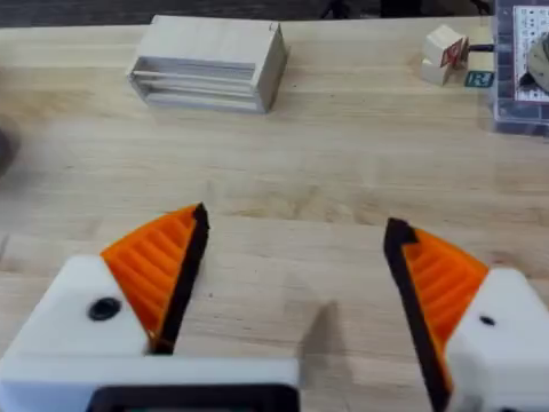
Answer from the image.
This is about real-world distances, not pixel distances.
### Now find how far the spot at (x=357, y=239) is from the spot at (x=532, y=235).
17.7 centimetres.

### Is the spot at (x=532, y=235) nearer the camera than the spot at (x=103, y=335), or is it the reverse?
The spot at (x=103, y=335).

### How far off is the spot at (x=164, y=86) from whoever took this picture?
58.0 centimetres.

### Could you estimate how far the spot at (x=269, y=302) is from the camera?
43.9 centimetres.

